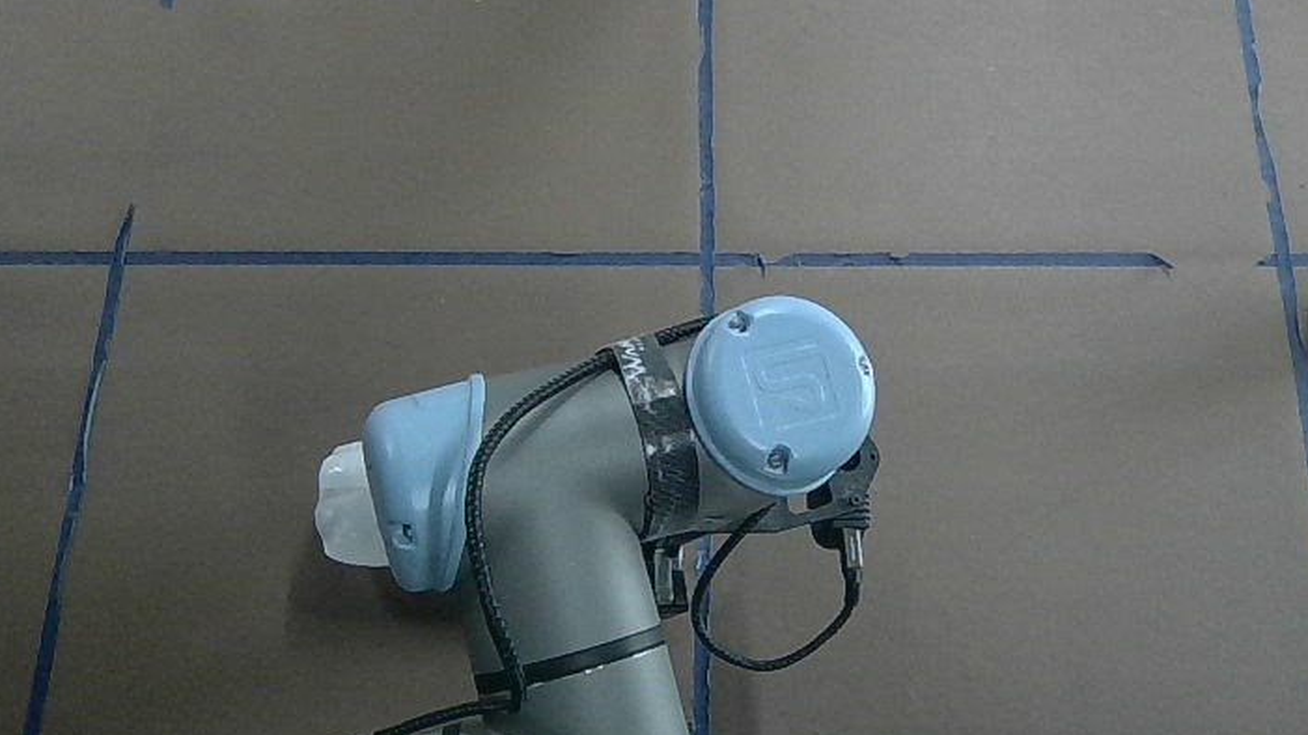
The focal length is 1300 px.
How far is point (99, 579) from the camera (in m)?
0.817
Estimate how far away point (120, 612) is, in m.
0.805
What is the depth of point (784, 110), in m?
0.940
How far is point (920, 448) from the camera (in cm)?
85.2
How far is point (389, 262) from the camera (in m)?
0.894
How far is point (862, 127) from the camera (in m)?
0.936
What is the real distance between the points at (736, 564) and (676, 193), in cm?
27.1
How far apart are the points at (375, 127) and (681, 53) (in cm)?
22.7
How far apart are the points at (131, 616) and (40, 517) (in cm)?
9.3
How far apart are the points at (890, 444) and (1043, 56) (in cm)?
33.0
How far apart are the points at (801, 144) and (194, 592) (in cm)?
50.5
